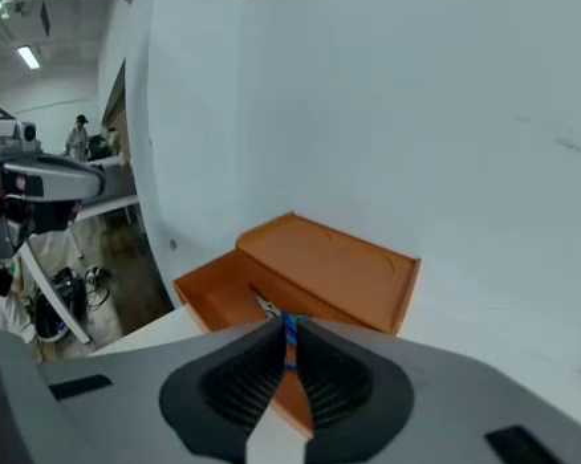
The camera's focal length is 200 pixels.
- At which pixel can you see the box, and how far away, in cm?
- (x=319, y=268), 29 centimetres
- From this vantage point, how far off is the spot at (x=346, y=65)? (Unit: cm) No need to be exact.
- About 26 centimetres from the camera.
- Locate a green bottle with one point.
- I can't tell, because I don't see any green bottle.
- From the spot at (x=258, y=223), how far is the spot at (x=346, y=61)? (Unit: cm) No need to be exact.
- Somewhere around 42 centimetres.
